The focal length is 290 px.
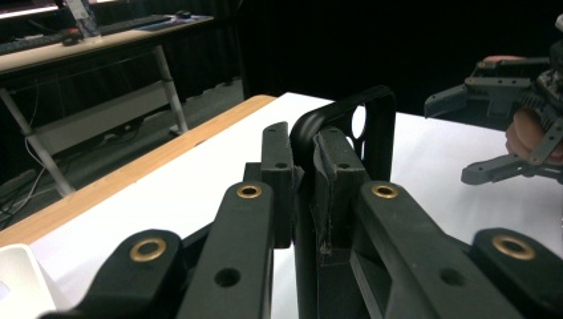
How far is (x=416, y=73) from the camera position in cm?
110.0

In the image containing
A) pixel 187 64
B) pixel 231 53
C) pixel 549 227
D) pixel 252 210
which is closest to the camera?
pixel 252 210

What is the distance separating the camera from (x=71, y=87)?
64.55 inches

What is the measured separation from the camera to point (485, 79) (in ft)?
0.897

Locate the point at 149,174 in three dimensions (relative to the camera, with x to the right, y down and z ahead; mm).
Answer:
(-212, 24, 462)

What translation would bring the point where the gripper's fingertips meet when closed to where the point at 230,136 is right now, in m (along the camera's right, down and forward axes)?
(-0.106, -0.047, 0.433)

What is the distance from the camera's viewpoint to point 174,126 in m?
2.067

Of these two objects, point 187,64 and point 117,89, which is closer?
point 117,89

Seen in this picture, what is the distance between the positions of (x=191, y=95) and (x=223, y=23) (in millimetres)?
1244

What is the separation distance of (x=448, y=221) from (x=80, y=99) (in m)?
2.004

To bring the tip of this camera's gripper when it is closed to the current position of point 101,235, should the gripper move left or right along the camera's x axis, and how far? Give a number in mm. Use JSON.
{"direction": "left", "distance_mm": 236}

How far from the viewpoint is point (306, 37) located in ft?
4.630

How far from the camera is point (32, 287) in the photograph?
23.5 centimetres

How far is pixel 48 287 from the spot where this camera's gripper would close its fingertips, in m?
0.213

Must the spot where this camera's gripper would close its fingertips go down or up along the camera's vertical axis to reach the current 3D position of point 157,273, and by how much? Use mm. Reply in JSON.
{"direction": "down", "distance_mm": 19}

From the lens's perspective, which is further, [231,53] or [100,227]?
[231,53]

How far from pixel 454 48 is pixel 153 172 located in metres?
1.025

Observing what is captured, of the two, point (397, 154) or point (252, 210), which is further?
point (397, 154)

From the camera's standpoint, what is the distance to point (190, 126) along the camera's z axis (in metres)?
2.056

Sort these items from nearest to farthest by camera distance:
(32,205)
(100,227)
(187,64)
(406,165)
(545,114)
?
(545,114) → (100,227) → (406,165) → (32,205) → (187,64)

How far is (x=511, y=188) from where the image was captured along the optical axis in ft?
1.186

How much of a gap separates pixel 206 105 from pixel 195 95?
0.701ft

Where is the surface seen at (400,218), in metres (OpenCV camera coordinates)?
(0.027, 0.013, 0.064)

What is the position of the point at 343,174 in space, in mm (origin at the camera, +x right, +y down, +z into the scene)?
(18, 4, 82)

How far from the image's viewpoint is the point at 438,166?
0.411 meters

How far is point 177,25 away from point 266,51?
0.453m

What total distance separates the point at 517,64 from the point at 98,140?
2295 millimetres
